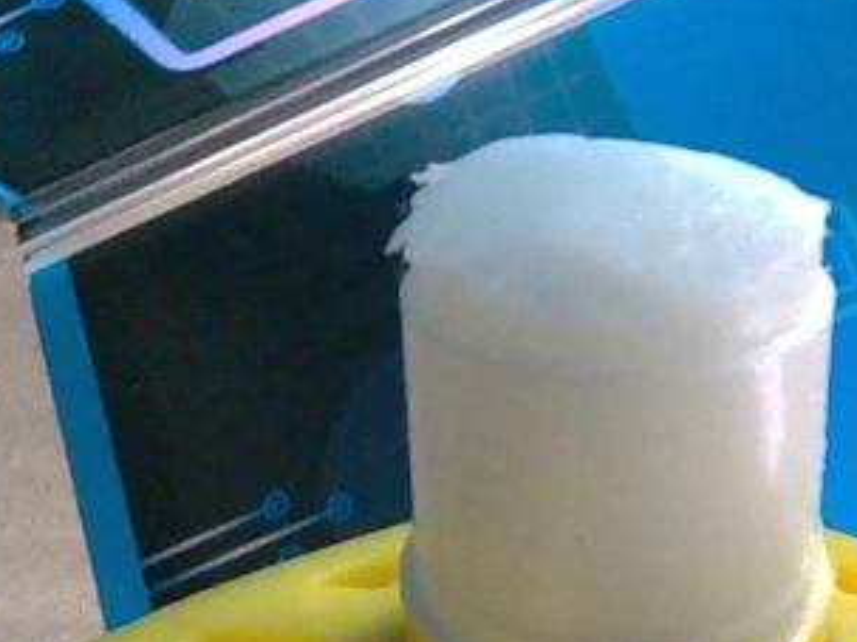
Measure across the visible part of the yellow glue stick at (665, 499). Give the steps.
True span ≈ 2.1 cm
Opposite edges: (414, 499), (818, 499)
Apparent span = 818 - 414 = 404 px
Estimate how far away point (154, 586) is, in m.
0.716
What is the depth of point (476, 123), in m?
0.790
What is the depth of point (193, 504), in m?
0.731
